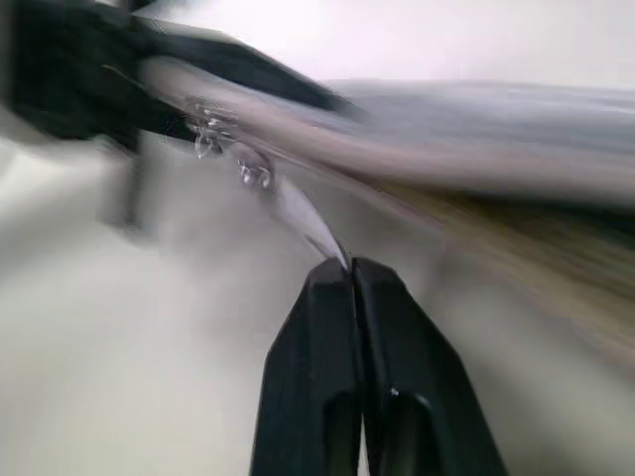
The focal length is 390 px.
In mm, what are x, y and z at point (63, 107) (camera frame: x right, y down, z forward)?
(-79, -41, 123)

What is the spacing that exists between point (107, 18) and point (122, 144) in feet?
0.125

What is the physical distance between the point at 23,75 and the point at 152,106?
0.123ft

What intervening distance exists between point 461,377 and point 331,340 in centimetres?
2.2

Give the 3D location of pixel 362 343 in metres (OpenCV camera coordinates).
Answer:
(0.008, 0.018, 0.067)

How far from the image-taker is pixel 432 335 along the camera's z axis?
0.223ft

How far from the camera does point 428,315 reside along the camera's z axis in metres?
0.072

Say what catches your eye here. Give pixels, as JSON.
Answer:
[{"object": "thin white pull strap", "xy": [305, 219]}]

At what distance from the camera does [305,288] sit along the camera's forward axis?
0.259 ft

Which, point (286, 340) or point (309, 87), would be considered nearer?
point (286, 340)

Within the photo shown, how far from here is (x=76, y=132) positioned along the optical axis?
13.0 centimetres

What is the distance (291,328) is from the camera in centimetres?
7.0

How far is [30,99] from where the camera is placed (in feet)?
0.396

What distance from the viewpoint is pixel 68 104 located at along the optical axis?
123mm

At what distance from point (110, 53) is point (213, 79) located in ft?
0.115

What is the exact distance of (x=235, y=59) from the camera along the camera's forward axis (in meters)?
0.113
